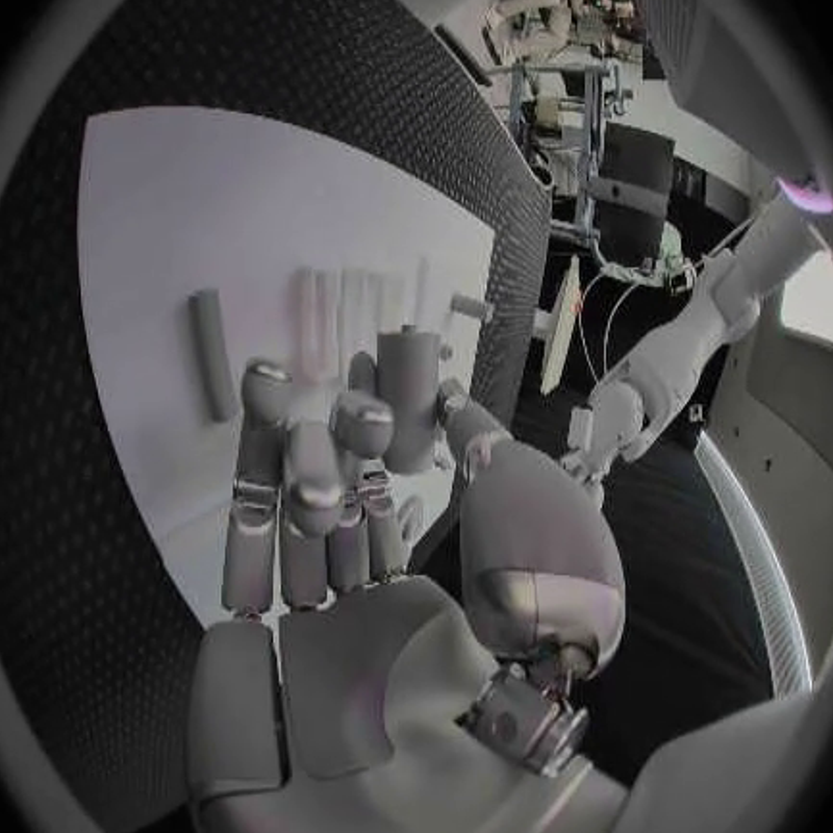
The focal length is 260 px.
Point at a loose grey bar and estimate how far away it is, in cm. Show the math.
Pixel: (208, 354)
Opposite edges: (201, 291), (224, 422)
Size in pixels = √((224 − 201)² + (422 − 291)²) = 133 px
True size ≈ 5.3 cm
Depth = focal length × true size / size in pixels = 260 × 5.3 / 133 = 10.4 cm
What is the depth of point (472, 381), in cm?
39.3
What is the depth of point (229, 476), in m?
0.13
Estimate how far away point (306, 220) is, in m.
0.12
